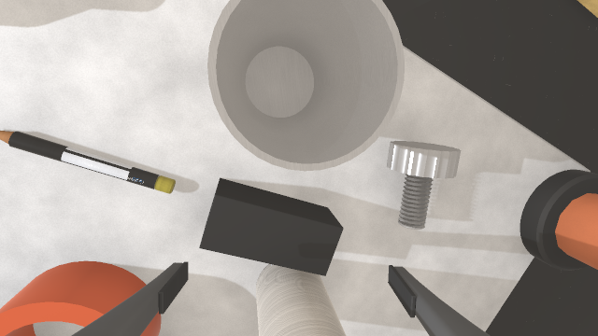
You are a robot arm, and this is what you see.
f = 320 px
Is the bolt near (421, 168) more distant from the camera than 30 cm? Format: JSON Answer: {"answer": false}
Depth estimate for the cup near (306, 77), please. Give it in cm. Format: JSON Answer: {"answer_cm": 22.8}
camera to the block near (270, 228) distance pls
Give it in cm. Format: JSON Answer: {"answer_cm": 20.7}
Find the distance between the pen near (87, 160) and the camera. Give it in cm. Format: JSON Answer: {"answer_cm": 20.9}
